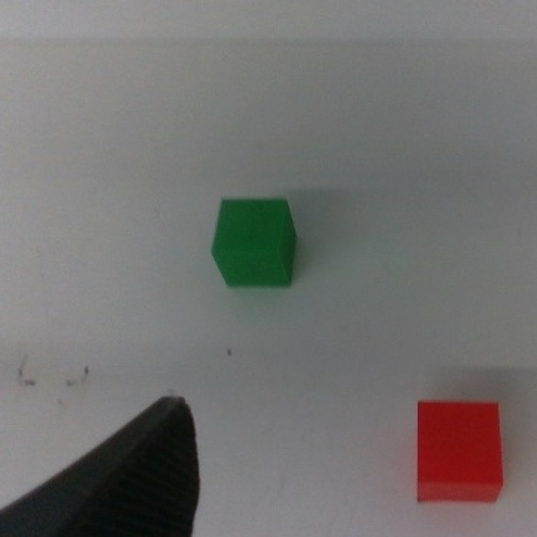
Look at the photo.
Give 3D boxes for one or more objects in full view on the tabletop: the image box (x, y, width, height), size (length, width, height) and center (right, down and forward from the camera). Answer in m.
1. red cube: [418, 401, 85, 102]; [0.051, 0.048, 0.042]; [0.116, 0.116, 0.407] m
2. green cube: [212, 198, 85, 88]; [0.054, 0.046, 0.054]; [-0.006, -0.015, 0.499] m

